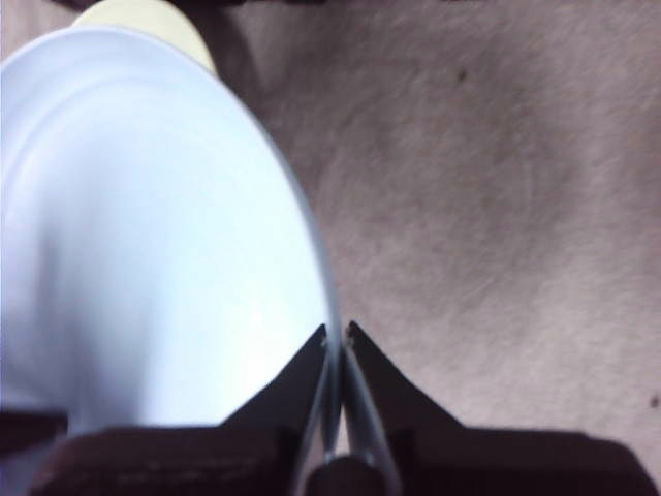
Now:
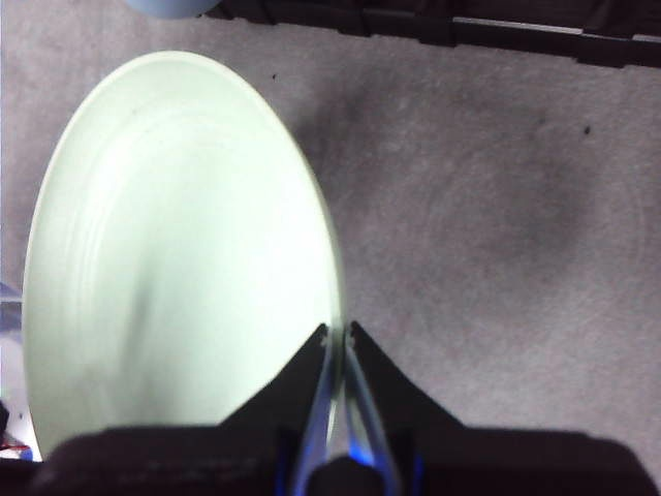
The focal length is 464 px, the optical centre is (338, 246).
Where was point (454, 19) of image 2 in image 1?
out of view
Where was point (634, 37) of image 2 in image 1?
out of view
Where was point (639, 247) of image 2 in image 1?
[527, 202]
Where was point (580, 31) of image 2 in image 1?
out of view
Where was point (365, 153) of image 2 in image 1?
hidden
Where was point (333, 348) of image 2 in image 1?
on the gripper
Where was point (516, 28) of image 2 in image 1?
out of view
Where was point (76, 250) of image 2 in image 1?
out of view
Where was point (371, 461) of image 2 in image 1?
on the gripper
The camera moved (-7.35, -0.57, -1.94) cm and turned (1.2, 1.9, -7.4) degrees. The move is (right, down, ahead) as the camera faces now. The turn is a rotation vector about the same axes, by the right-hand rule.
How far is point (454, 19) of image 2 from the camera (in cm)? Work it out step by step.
In image 1: out of view, so can't triangulate
Depth by eye: about 27.5 cm
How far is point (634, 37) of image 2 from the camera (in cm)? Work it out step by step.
In image 1: out of view, so can't triangulate
Depth by eye: about 23.4 cm
